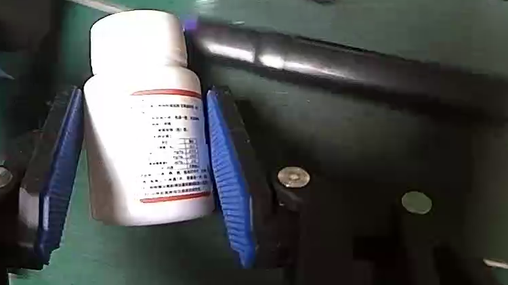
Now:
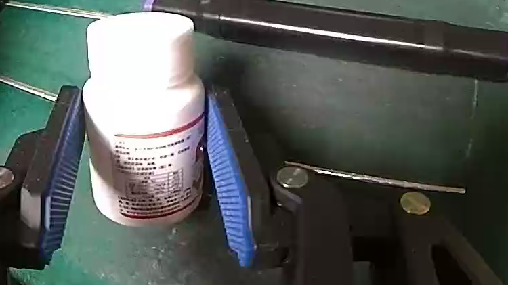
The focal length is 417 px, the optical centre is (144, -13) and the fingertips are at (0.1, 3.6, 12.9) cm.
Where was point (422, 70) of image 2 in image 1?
[487, 132]
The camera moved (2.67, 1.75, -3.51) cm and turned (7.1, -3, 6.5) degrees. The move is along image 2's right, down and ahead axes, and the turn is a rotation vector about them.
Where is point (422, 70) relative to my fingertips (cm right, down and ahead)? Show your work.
Match in image 1: (487, 132)
Lens distortion: too large to triangulate
Estimated depth ≈ 11.5 cm
Right of the camera ≈ 9.3 cm
Down from the camera ≈ 2.7 cm
From the fingertips = (right, down, depth) - fingertips = (9.3, 2.7, 11.5) - (0.1, 3.6, 12.9) = (9.2, -0.9, -1.4) cm
Between the fingers? no
